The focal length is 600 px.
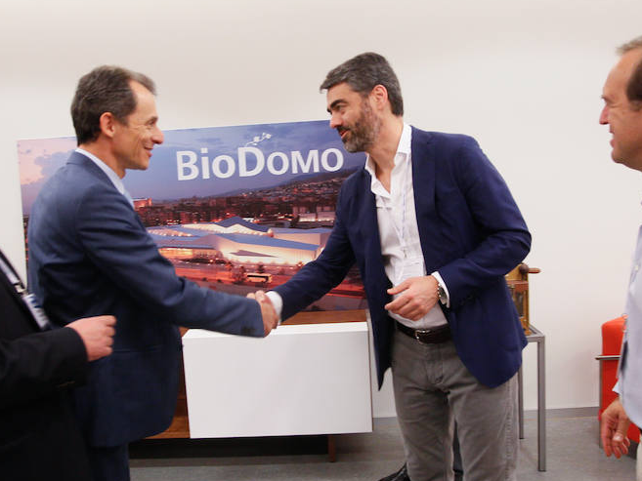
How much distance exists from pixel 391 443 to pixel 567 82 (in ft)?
8.31

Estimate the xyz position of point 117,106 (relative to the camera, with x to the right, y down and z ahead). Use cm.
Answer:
(-61, -40, 178)

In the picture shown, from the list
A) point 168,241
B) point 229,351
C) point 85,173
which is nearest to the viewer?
point 85,173

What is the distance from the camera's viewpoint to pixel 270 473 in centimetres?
342

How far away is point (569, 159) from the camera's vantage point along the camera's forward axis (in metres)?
3.93

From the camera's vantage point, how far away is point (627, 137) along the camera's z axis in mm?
1410

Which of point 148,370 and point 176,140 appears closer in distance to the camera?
point 148,370

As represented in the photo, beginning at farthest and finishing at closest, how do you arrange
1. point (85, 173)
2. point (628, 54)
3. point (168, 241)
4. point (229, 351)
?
point (168, 241) > point (229, 351) > point (85, 173) > point (628, 54)

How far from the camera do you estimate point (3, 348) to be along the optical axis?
1260 millimetres

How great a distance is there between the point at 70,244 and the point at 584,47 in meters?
3.46

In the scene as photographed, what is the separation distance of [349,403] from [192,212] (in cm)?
159

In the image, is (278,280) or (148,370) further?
(278,280)

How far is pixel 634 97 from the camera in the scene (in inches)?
54.1

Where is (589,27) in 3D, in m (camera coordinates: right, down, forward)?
(1.67, -1.33, 3.85)

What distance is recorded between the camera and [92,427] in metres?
1.67

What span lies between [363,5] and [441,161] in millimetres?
2166

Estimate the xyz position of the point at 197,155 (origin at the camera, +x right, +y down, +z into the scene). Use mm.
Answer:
(-800, -551, 3857)

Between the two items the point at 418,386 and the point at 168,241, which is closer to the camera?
the point at 418,386

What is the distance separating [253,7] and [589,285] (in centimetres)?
281

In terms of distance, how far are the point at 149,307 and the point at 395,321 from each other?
2.89 ft

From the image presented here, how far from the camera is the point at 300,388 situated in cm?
331

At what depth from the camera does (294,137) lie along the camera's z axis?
3849 millimetres

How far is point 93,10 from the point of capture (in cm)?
378
